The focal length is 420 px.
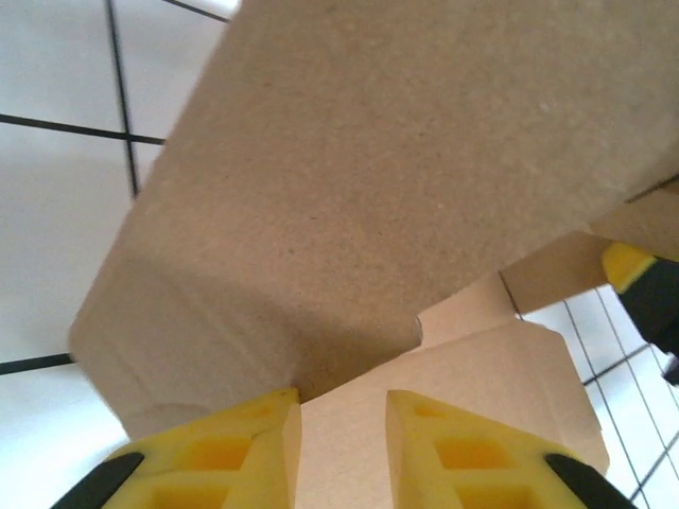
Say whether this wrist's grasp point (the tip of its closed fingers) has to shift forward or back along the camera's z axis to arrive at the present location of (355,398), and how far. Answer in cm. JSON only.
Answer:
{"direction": "forward", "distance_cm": 12.9}

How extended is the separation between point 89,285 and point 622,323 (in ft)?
1.845

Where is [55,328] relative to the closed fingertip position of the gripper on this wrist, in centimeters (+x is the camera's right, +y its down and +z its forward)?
(-10.6, -0.8, 6.0)

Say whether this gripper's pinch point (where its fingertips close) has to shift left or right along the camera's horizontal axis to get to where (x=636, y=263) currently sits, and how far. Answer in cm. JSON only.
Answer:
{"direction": "right", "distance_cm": 19.8}

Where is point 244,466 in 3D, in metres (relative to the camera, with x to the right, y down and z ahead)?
(-0.014, 0.031, 0.061)

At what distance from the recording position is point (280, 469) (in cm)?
6.4

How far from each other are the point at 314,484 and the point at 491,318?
0.660 feet

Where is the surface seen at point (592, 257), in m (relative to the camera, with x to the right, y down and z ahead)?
(0.188, 0.000, 0.307)

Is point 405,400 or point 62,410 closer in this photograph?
point 405,400

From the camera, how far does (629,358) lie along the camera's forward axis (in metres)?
0.478

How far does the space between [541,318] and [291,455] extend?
0.365 m

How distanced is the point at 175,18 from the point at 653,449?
0.568 meters

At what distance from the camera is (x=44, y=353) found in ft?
0.488

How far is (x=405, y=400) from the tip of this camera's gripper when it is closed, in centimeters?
1.7

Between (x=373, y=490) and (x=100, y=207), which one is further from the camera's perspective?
(x=373, y=490)

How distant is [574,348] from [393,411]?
39.3 centimetres

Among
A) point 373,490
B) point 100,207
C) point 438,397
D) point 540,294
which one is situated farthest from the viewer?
point 540,294

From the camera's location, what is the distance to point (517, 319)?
35.5cm

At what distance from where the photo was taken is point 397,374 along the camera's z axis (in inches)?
9.76

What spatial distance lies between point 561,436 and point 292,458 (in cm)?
33.3

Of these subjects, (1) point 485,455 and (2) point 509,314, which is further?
(2) point 509,314

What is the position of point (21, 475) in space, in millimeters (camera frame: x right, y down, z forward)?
(-101, 70, 134)

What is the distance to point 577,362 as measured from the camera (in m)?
0.396

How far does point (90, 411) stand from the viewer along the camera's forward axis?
5.94 inches

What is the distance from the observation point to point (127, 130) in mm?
200

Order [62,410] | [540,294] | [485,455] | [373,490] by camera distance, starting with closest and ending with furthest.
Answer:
[485,455] < [62,410] < [373,490] < [540,294]

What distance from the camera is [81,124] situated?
187 millimetres
